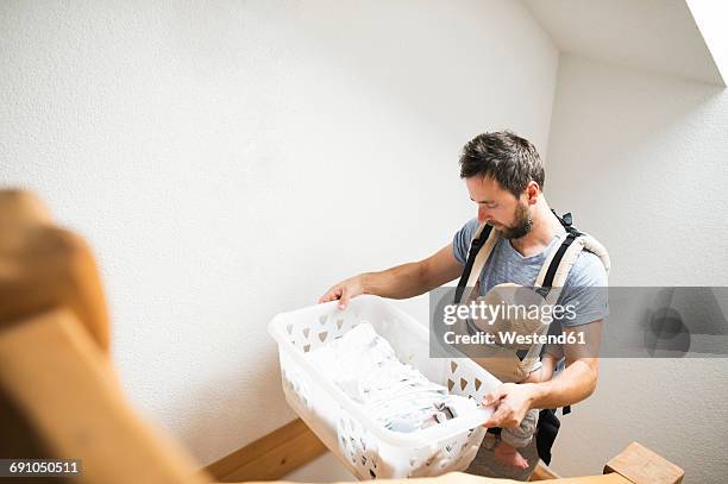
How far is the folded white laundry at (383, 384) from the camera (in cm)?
119.0
